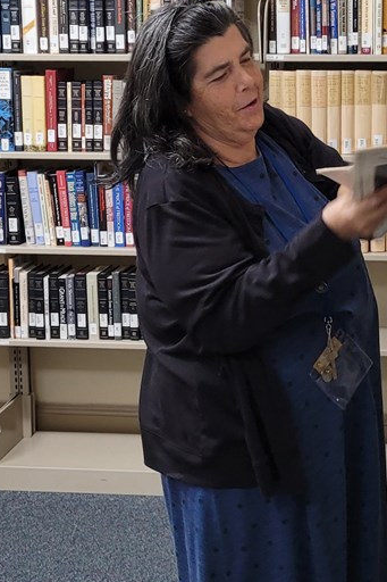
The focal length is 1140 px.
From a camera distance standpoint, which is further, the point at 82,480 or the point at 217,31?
the point at 82,480

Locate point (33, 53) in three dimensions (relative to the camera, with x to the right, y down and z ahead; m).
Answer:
(-0.51, -0.76, 3.80)

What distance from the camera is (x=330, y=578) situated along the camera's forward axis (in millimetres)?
1883

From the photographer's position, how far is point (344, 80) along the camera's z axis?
359 cm

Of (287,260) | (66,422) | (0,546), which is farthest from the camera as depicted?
(66,422)

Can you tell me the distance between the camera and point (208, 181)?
69.5 inches

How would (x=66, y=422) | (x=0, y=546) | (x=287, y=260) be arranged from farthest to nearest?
(x=66, y=422) > (x=0, y=546) > (x=287, y=260)

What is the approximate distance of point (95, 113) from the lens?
12.5ft

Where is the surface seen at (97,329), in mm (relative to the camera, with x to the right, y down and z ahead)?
(-330, 131, 3940)

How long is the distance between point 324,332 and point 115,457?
226 centimetres

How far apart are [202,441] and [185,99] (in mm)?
541

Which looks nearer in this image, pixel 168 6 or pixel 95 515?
pixel 168 6

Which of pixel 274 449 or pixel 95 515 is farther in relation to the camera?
pixel 95 515

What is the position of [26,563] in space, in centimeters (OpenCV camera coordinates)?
(-49, 79, 332)

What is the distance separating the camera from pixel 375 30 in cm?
360

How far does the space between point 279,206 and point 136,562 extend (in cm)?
175

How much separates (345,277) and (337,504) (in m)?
0.38

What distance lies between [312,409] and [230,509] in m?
0.21

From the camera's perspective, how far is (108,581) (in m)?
3.18

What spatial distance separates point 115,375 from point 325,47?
1.44 m

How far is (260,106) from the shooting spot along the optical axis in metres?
1.87

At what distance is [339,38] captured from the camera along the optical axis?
3.63 metres

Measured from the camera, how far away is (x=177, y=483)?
6.21 ft
